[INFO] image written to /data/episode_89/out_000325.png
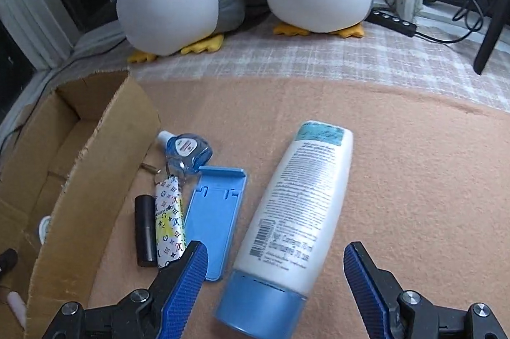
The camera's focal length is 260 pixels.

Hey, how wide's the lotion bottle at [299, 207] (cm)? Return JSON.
{"result_cm": 4.5}
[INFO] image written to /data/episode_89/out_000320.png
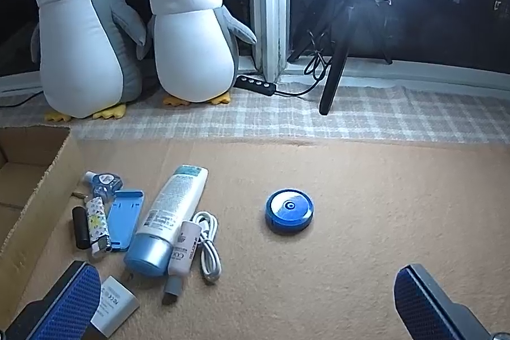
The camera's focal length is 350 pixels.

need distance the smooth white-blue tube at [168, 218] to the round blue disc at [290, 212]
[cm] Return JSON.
{"result_cm": 12.3}
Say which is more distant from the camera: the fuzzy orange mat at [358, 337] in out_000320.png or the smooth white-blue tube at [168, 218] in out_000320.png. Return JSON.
{"result": "smooth white-blue tube"}
